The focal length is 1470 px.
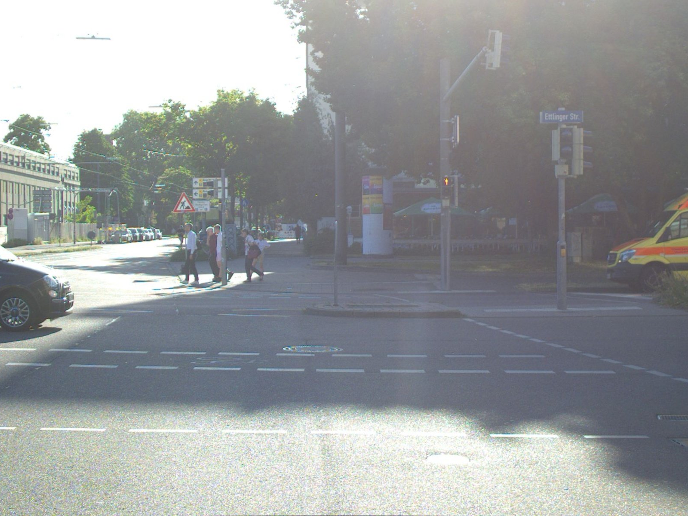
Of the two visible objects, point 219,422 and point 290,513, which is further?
point 219,422

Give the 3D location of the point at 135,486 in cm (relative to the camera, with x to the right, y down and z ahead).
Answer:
(-128, 139, 901)

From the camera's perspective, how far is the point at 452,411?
1301cm

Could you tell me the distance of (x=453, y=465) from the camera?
10167 millimetres

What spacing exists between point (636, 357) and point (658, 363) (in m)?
0.61

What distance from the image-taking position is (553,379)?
52.1ft

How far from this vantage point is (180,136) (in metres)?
78.6

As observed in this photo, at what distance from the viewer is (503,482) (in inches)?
375

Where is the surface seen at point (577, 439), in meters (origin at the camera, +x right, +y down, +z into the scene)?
(1.81, 1.40, 11.47)

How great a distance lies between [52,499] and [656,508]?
3.53 metres

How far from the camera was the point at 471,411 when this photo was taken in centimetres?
1306

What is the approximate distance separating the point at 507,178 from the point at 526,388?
36652mm

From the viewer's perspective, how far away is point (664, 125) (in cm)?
4618

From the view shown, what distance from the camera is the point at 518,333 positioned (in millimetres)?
21522

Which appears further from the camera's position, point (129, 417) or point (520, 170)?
point (520, 170)

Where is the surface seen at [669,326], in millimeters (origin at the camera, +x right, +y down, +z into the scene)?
(4964, 1036, 22547)

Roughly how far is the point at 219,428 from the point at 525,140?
33421 millimetres

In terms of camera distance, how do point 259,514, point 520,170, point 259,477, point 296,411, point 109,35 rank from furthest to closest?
1. point 109,35
2. point 520,170
3. point 296,411
4. point 259,477
5. point 259,514

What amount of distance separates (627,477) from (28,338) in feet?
39.5

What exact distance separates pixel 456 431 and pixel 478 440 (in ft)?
1.82

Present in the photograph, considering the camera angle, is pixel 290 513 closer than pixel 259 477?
Yes

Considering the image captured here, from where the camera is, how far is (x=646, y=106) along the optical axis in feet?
140

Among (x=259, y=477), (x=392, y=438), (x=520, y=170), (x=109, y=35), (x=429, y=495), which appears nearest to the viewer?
(x=429, y=495)
